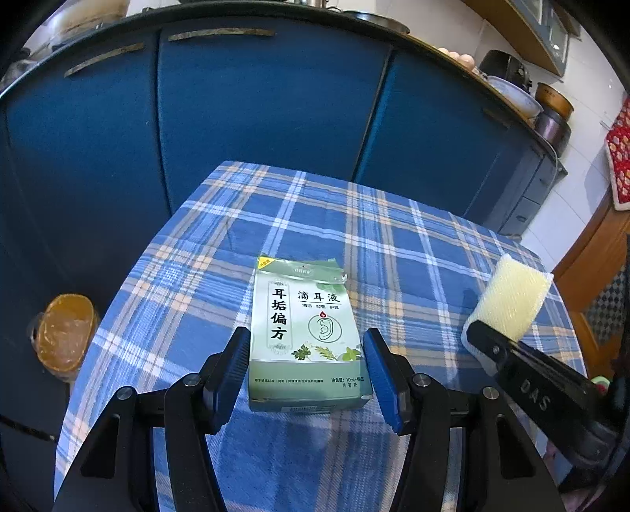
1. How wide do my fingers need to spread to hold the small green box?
The width across the small green box works out to 2.1 inches.
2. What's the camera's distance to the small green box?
Seen from the camera, the small green box lies at a depth of 4.1 inches.
